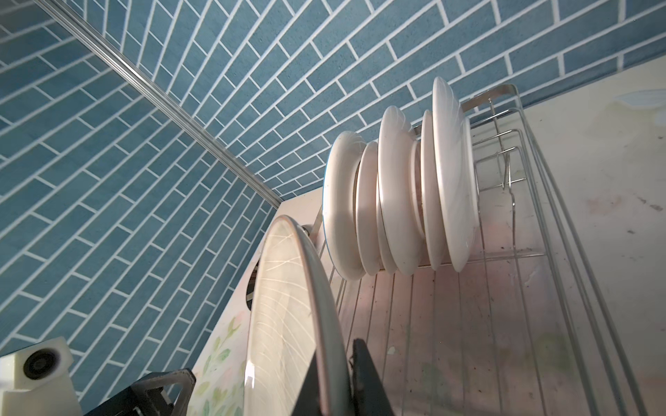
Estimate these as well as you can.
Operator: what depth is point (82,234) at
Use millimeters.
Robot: 550 millimeters.
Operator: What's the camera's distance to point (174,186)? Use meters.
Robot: 0.706 meters.
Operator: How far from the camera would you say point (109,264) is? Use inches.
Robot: 22.6 inches.
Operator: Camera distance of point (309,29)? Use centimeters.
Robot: 45.2 centimeters.
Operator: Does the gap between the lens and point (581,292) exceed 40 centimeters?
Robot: No.
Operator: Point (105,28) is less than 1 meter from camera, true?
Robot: Yes.
